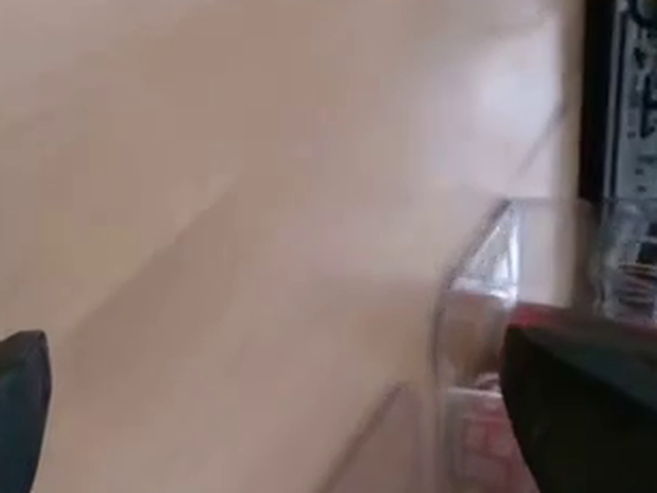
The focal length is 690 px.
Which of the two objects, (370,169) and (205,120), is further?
(370,169)

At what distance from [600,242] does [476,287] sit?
0.085 metres

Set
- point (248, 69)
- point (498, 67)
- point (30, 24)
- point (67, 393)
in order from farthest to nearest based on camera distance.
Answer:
point (498, 67)
point (248, 69)
point (67, 393)
point (30, 24)

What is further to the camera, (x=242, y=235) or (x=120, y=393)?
(x=242, y=235)

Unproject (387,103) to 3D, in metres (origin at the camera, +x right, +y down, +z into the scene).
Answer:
(0.022, -0.057, 0.284)

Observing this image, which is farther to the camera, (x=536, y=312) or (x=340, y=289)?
(x=536, y=312)

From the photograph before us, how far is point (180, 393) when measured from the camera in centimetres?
19.3

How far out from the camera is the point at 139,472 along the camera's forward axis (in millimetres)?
182

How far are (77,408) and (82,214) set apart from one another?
0.047m

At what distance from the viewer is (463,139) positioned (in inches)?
14.51

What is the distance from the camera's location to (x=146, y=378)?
0.587ft

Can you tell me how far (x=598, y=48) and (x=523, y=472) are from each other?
34.3 cm

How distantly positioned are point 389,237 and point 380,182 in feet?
0.088

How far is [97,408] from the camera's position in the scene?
16.4cm

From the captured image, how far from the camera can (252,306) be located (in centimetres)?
21.9

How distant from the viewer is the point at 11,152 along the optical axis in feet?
0.432

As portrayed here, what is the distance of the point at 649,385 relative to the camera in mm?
96

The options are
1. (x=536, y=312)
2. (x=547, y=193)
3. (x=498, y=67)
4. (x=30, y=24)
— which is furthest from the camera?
(x=547, y=193)

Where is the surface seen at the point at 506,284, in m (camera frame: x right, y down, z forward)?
(0.105, 0.024, 0.448)

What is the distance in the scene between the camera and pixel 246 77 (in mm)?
199

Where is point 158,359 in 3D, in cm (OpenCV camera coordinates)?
(-4.6, 3.1, 18.2)

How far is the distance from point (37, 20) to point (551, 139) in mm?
452

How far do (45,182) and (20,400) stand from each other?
0.223 feet
